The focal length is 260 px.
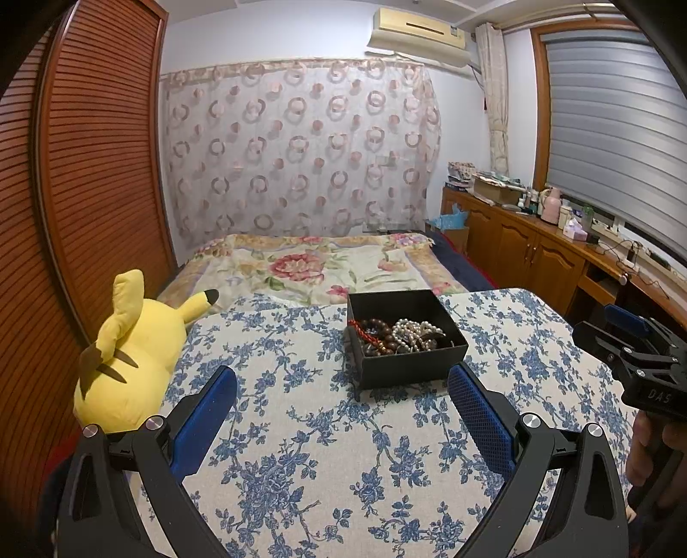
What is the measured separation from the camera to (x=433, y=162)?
6.667ft

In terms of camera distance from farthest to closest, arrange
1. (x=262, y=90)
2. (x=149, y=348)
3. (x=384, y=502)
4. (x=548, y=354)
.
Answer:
(x=262, y=90)
(x=149, y=348)
(x=548, y=354)
(x=384, y=502)

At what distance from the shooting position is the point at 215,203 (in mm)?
1897

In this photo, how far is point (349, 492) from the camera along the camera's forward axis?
190mm

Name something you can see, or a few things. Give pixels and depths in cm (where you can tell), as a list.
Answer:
- red cord [358,329]
- blue-flowered cloth [301,429]: 25.0 cm
- yellow plush [129,352]: 42.7 cm
- black box [403,338]: 34.5 cm

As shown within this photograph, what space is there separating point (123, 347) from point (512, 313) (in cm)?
81.1

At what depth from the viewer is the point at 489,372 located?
31.0 centimetres

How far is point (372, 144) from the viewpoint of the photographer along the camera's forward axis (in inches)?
74.70

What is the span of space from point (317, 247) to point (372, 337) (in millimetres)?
1113

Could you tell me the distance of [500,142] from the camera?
1.653 m

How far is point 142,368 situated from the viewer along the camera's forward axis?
1.408 feet

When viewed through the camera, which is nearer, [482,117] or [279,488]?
[279,488]

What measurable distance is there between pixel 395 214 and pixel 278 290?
1.560 metres

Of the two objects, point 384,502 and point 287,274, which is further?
point 287,274

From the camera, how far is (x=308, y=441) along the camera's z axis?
0.238 m

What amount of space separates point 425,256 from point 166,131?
2172 millimetres

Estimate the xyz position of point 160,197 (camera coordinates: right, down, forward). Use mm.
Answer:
(-879, -456, 991)

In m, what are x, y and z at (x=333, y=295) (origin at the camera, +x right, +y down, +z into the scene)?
(-0.037, 0.013, 0.982)
